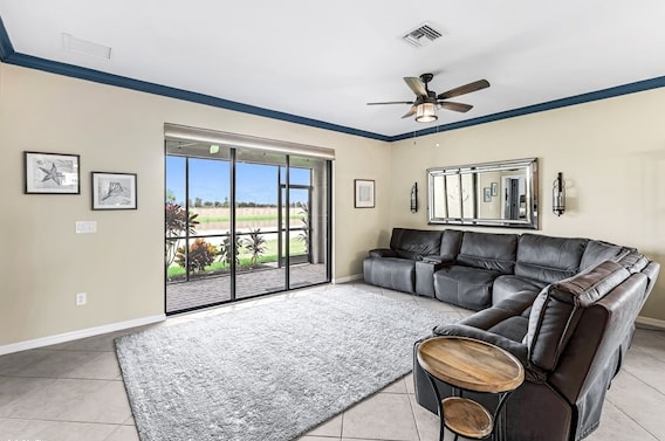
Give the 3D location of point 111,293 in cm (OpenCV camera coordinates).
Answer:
(-242, 79, 365)

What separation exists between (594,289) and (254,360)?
2541 millimetres

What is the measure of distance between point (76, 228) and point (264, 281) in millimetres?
2764

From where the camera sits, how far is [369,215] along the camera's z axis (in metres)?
6.36

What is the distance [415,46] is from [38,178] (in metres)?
3.80

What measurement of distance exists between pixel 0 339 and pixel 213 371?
211cm

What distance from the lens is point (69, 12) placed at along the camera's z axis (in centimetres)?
241

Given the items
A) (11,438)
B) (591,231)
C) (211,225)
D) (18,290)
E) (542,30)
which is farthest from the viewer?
(211,225)

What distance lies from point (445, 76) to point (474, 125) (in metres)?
2.11

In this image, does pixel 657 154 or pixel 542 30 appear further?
pixel 657 154

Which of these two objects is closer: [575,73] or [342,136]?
[575,73]

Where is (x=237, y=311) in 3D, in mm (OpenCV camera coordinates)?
(-1229, 1173, 4275)

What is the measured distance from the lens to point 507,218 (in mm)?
4937

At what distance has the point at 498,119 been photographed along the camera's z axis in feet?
16.3

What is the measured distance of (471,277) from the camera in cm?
442

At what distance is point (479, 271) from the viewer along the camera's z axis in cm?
454

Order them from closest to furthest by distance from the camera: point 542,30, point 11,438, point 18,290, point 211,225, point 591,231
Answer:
point 11,438
point 542,30
point 18,290
point 591,231
point 211,225

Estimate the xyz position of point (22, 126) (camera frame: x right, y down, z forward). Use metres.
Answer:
(-2.97, -0.90, 3.15)

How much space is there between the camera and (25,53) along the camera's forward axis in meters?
3.04

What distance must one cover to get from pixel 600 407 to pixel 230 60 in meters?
3.91

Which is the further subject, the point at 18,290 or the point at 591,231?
the point at 591,231

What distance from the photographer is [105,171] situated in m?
3.57

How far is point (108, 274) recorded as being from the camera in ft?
11.9
